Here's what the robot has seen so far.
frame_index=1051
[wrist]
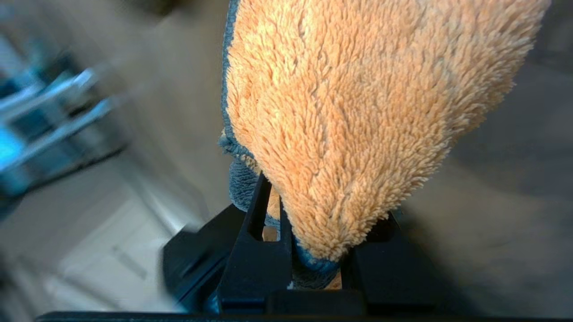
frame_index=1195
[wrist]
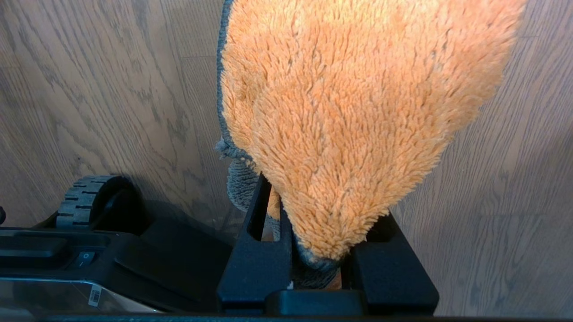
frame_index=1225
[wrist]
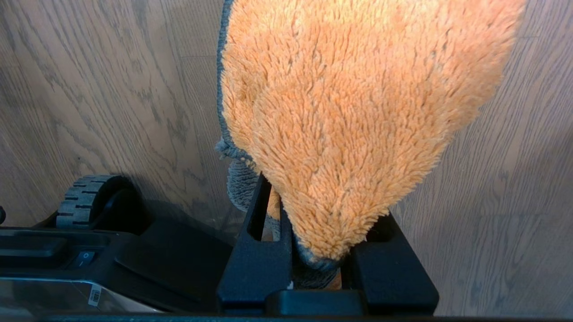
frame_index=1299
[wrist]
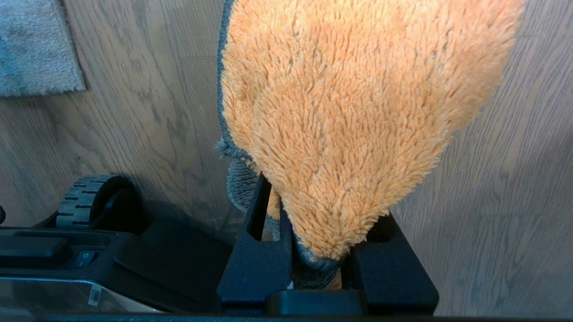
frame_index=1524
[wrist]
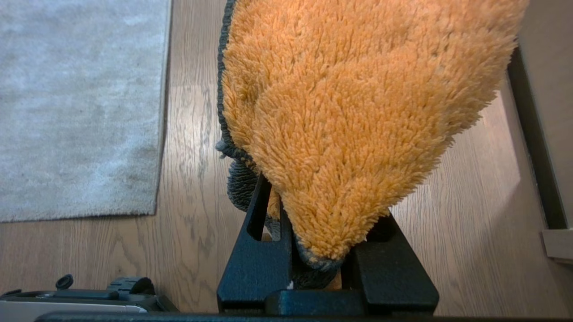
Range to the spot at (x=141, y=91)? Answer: about 74.9 centimetres
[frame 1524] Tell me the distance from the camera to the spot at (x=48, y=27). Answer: about 80.2 centimetres
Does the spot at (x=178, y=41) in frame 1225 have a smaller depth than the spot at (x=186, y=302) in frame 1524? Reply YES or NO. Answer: YES
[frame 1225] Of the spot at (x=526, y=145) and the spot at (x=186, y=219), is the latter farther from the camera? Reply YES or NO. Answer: YES
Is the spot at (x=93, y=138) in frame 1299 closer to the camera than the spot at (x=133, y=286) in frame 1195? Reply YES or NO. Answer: NO
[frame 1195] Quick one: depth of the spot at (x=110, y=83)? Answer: about 44.9 centimetres
